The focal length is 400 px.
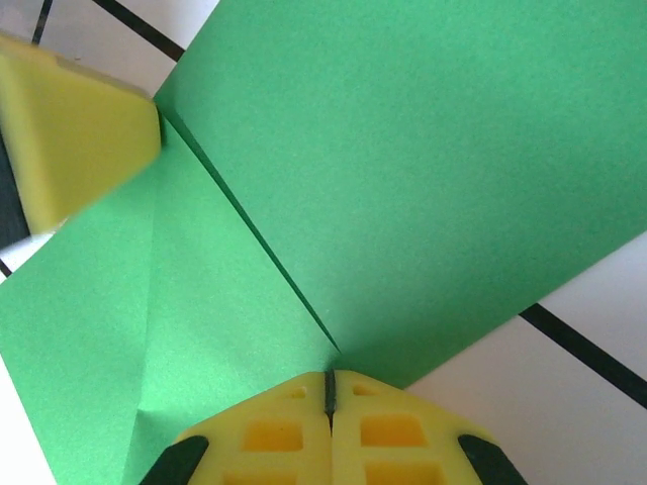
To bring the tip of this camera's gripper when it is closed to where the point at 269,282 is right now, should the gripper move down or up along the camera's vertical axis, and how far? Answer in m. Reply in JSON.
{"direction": "up", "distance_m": 0.026}

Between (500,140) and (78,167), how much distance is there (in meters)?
0.09

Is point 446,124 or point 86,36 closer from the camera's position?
point 446,124

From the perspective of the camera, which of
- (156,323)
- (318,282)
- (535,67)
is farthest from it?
(156,323)

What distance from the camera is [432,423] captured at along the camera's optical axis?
6.7 centimetres

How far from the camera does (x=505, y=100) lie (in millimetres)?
73

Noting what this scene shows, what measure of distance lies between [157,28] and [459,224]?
0.09m

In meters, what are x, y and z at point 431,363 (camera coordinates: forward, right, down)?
(0.083, 0.023, 0.024)

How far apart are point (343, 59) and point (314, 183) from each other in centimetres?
2.7

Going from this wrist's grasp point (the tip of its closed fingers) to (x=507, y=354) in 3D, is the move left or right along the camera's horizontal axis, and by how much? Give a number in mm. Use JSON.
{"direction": "right", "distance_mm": 34}

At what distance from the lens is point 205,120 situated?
0.10 m

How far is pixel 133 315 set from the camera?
118 millimetres

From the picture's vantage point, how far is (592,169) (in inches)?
2.70

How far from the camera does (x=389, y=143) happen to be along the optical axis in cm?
8.3

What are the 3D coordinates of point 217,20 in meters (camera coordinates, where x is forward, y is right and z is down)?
(0.097, -0.026, -0.055)

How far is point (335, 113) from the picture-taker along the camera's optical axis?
87 mm

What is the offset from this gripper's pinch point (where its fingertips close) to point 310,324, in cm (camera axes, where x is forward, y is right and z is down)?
(0.1, -0.5, -1.6)

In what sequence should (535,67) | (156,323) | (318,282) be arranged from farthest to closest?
(156,323), (318,282), (535,67)

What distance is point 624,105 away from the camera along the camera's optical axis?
0.217ft

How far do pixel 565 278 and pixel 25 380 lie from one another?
0.17 metres

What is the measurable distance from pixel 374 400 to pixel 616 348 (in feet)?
0.14

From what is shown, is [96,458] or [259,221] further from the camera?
[96,458]

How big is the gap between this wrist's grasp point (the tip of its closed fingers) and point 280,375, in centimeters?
1.4

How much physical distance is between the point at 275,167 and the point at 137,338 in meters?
0.07

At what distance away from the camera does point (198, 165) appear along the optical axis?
0.338 ft

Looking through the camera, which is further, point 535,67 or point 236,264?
point 236,264

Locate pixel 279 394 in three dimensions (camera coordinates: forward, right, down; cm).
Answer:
(7.8, -0.9, 2.9)
